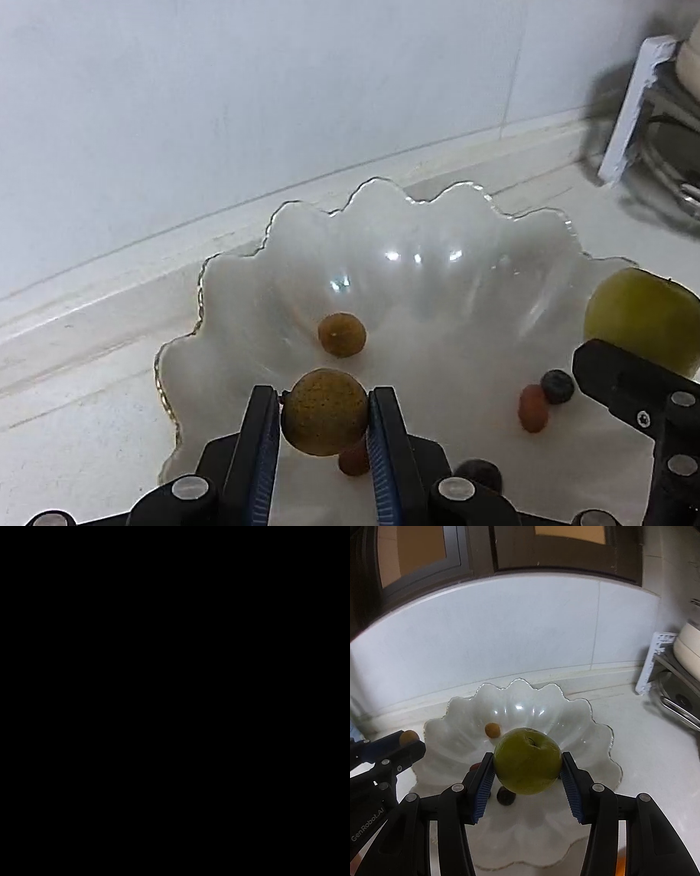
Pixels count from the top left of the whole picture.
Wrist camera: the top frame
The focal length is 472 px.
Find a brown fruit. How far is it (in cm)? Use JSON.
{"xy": [326, 412], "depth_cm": 10.9}
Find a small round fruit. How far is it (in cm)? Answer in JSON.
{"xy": [342, 333], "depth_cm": 26.7}
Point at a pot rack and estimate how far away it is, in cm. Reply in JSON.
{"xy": [628, 113], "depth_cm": 34.8}
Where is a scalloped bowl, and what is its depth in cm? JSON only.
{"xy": [489, 236], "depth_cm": 29.4}
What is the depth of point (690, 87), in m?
0.305
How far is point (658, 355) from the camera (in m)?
0.119
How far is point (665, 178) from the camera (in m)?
0.346
